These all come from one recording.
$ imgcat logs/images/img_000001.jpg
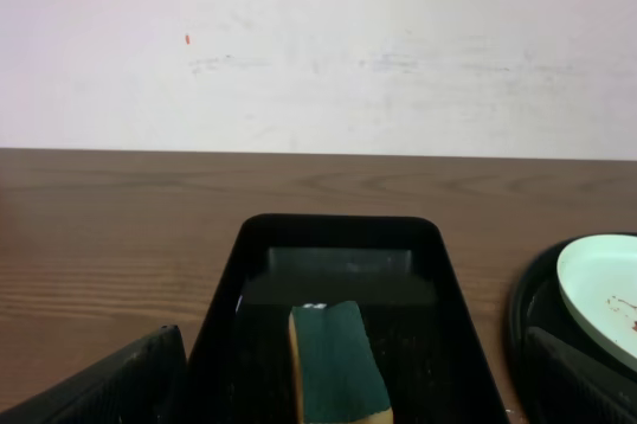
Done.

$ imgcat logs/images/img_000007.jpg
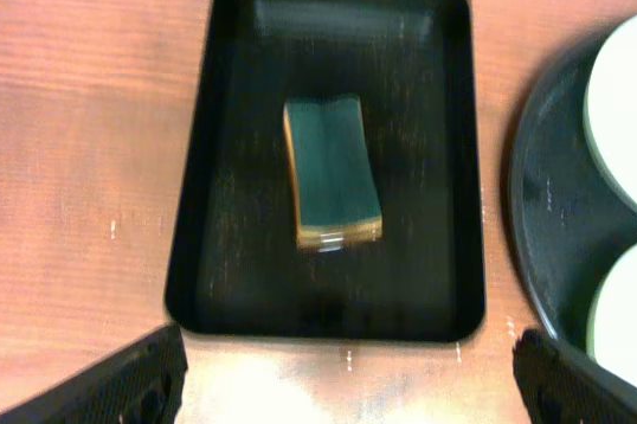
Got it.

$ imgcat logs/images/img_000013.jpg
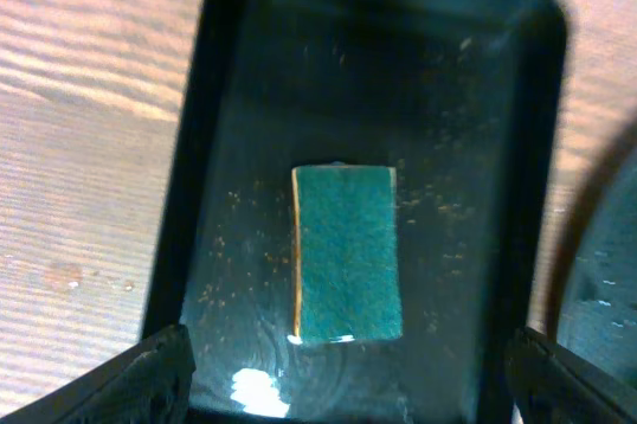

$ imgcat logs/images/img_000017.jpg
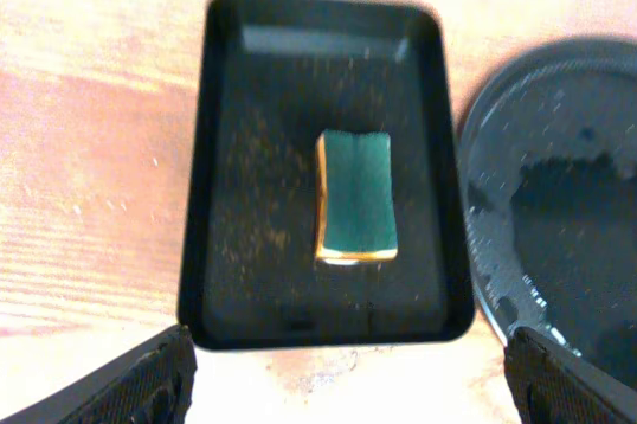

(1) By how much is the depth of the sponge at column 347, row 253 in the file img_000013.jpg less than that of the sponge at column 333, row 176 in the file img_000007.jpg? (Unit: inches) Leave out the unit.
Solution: 2.3
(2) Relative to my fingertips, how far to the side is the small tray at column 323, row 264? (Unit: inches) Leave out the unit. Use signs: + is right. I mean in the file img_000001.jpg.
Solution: -1.0
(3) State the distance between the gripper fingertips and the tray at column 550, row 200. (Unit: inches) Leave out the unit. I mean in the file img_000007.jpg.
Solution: 9.9
